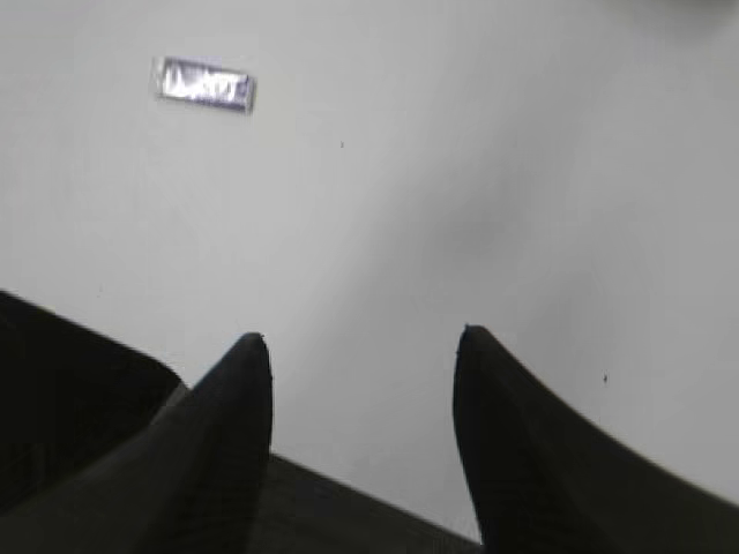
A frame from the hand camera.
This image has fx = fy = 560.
Question: i need the depth for pixel (500, 88)
Answer: 31.8 cm

Question: Give me the depth of pixel (687, 455).
Answer: 37.3 cm

Question: Kindly provide the distance between pixel (564, 24) and pixel (185, 503).
Answer: 32.1 cm

Question: Assess if pixel (185, 503) is at a larger distance from the camera than pixel (621, 279).
Answer: No

Question: how far away is pixel (621, 279) from pixel (255, 231)
Answer: 22.0 cm

Question: Where along the depth axis is pixel (255, 231), counting from the camera?
Answer: 31.8 cm

